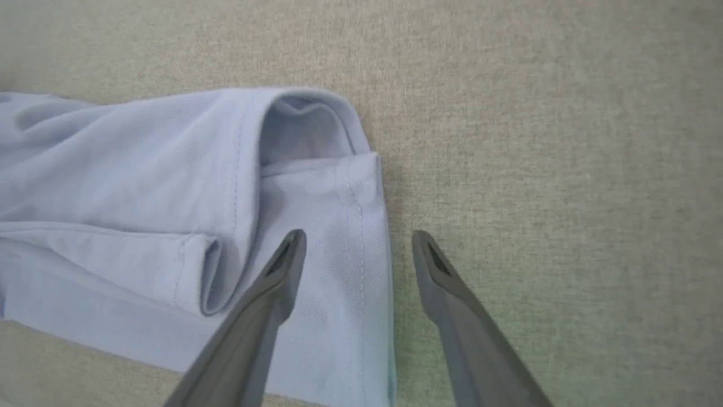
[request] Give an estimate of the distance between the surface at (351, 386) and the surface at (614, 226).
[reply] 118 mm
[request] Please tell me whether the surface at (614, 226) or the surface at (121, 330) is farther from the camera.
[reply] the surface at (121, 330)
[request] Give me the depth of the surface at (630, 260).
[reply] 99 mm
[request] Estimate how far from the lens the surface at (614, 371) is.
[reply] 95 mm
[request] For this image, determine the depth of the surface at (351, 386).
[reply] 110 mm
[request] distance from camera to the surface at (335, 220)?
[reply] 118 mm
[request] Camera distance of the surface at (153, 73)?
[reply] 171 mm
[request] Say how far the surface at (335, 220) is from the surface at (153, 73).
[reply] 159 mm
